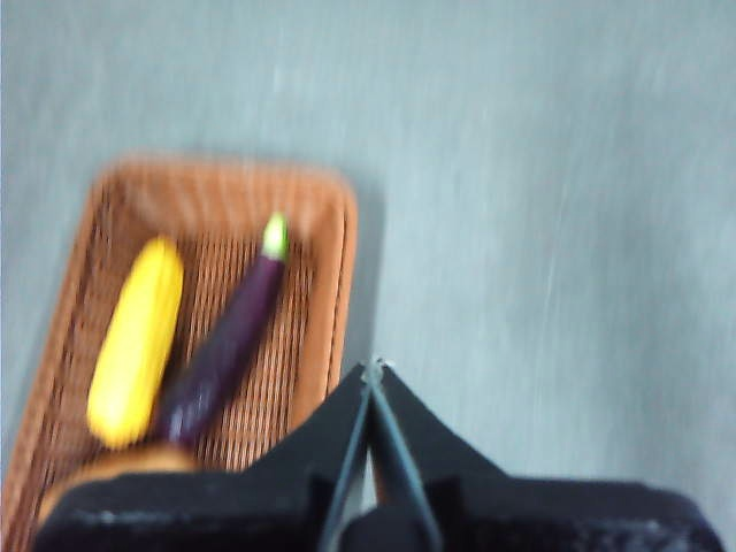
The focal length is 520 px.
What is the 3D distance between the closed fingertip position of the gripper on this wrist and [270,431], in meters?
0.269

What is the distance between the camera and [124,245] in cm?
38.4

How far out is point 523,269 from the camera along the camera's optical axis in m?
0.433

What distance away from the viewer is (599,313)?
0.422 meters

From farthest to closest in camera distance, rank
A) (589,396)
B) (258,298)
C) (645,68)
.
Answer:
1. (645,68)
2. (589,396)
3. (258,298)

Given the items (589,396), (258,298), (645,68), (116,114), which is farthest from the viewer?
(645,68)

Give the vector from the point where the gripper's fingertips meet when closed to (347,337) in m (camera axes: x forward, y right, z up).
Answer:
(0.276, -0.023, -0.024)

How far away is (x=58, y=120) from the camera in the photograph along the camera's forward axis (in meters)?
0.463

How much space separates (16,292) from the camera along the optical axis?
1.351ft

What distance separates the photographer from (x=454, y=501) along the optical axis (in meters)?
0.057

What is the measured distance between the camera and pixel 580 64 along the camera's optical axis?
1.648 ft

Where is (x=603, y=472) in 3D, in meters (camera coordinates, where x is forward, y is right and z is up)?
(0.383, 0.166, -0.146)

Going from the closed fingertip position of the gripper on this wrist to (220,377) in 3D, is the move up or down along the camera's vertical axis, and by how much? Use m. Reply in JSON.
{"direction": "down", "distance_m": 0.043}

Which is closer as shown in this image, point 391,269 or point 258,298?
point 258,298

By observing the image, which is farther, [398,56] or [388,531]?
[398,56]

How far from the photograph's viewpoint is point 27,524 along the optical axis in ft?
1.009

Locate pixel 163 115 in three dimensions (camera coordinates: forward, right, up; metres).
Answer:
(0.469, -0.192, 0.143)

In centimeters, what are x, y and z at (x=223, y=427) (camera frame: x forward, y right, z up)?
(37.5, -11.1, -11.0)

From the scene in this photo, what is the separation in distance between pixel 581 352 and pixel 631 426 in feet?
0.210

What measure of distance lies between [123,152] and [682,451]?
1.686ft

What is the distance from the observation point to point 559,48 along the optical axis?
0.508m

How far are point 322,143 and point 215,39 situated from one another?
15.3cm

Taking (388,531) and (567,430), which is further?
(567,430)

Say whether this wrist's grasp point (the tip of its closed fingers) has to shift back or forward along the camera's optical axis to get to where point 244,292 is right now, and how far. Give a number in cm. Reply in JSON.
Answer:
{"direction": "forward", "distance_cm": 23.8}

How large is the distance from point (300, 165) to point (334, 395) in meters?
0.376

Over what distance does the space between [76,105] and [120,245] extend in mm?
179

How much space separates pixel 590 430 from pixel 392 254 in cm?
20.4
